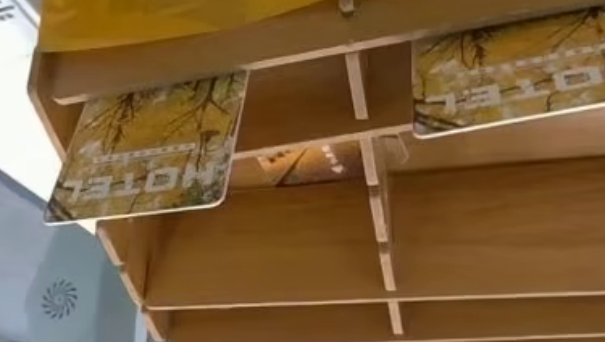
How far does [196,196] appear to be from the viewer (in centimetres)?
18.1

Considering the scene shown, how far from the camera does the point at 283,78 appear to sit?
0.240m

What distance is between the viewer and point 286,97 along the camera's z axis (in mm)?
235

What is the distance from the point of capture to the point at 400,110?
217 mm
